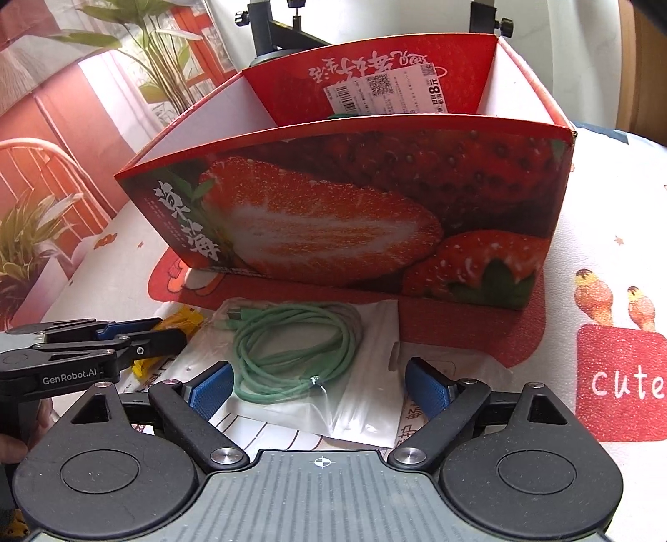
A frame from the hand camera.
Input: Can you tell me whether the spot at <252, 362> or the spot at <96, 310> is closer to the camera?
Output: spot at <252, 362>
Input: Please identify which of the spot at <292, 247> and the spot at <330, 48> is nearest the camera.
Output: spot at <292, 247>
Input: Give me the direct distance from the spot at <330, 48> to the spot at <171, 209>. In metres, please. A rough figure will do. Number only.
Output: 0.23
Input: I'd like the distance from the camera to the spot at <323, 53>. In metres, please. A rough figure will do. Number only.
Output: 0.26
